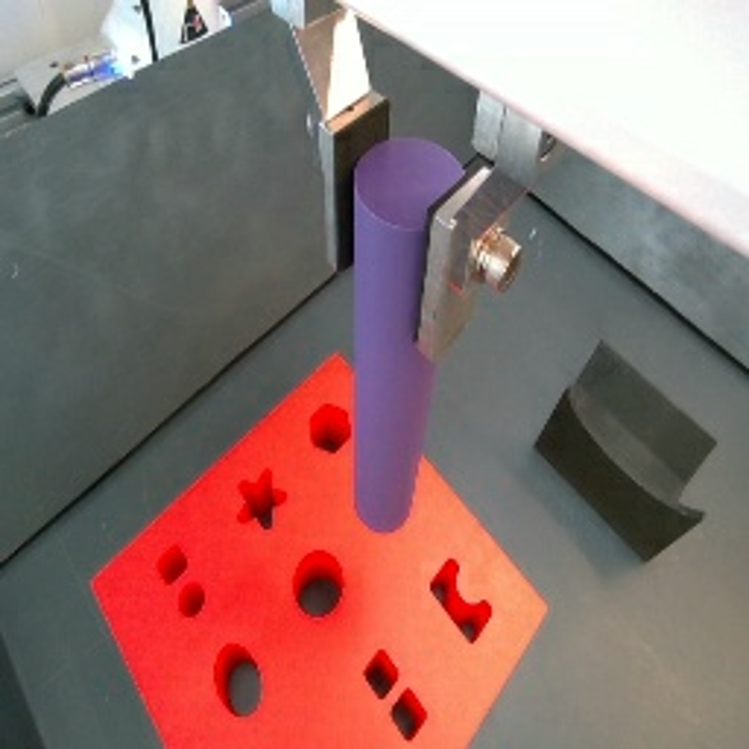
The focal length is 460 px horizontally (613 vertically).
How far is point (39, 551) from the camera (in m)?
0.370
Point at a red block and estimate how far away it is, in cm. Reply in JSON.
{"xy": [296, 691], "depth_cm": 29.3}
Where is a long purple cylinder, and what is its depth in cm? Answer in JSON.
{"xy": [387, 352], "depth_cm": 16.0}
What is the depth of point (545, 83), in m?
0.070
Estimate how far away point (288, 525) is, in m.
0.340
